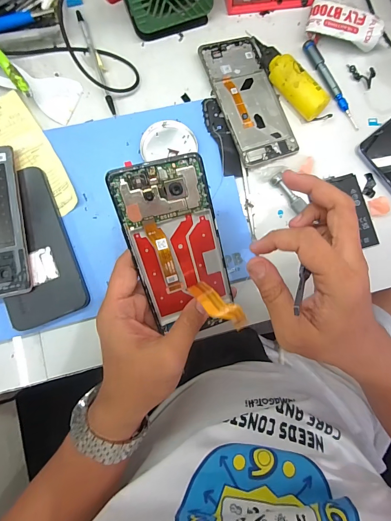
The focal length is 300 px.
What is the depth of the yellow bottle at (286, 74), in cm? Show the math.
Opposite edges: (251, 37), (323, 112)
True size across the view: about 12.7 cm
Apparent size = sqrt((323 - 251)^2 + (112 - 37)^2) = 104 px
Depth = focal length * true size / apparent size = 300 * 12.7 / 104 = 36.6 cm
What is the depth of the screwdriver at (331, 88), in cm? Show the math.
Opposite edges: (307, 40), (355, 129)
True size across the view: about 12.8 cm
Apparent size = sqrt((355 - 307)^2 + (129 - 40)^2) = 101 px
Depth = focal length * true size / apparent size = 300 * 12.8 / 101 = 38.0 cm
